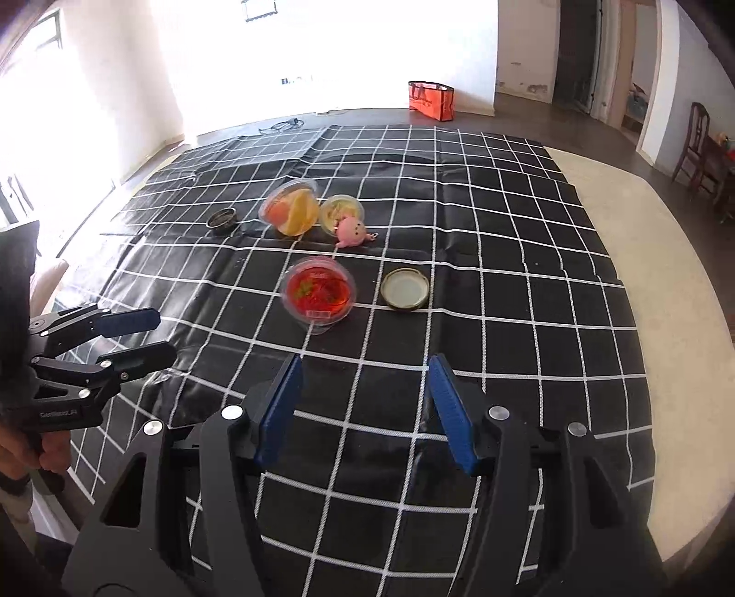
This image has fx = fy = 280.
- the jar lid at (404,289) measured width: 4 centimeters
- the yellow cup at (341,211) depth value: 28 centimeters
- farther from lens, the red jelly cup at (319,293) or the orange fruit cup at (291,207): The orange fruit cup
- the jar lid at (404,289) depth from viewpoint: 24 centimeters
